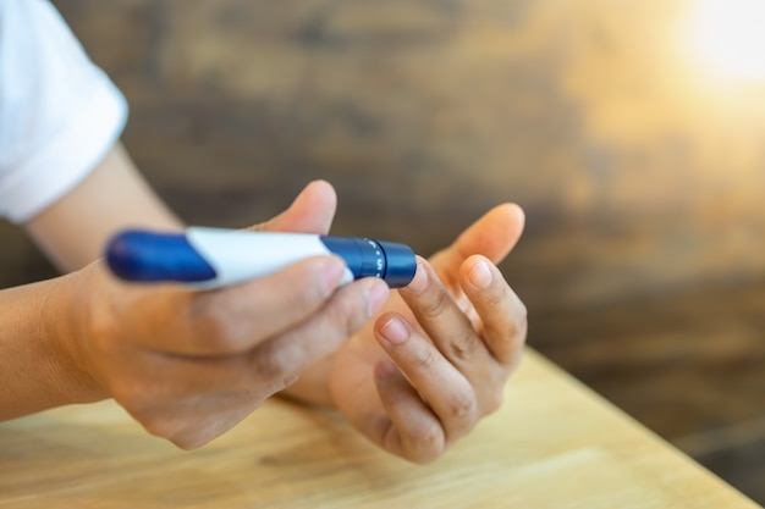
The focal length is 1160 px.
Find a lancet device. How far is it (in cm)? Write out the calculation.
Position in the image: (247, 255)
Endpoints: (105, 255), (416, 260)
Size in the image = sqrt((416 - 105)^2 + (260 - 255)^2) = 311 px
Real size: about 10.0 cm
Depth = focal length * real size / size in the image = 1160 * 10.0 / 311 = 37.3 cm
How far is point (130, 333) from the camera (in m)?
0.40
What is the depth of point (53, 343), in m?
0.45
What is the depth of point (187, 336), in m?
0.38
